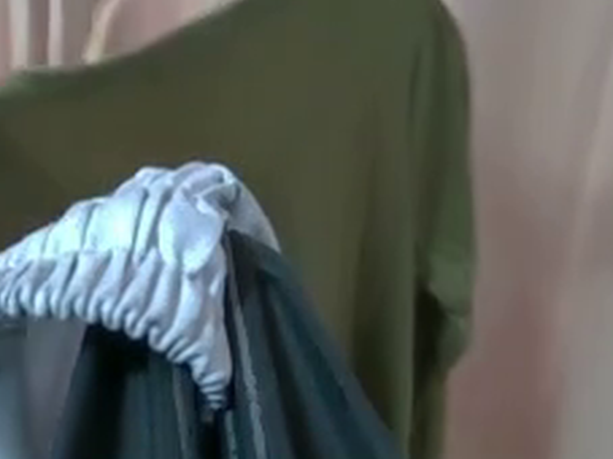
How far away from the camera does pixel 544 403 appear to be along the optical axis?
0.707 metres

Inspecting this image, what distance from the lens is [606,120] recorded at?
62.0 cm

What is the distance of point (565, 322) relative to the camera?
2.230 ft

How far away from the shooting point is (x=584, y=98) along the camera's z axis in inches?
24.36

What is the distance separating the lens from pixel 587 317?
2.207ft

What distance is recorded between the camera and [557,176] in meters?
0.643

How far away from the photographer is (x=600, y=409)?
695 mm

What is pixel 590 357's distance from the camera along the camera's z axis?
68.3 centimetres

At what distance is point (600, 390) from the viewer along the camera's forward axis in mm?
688
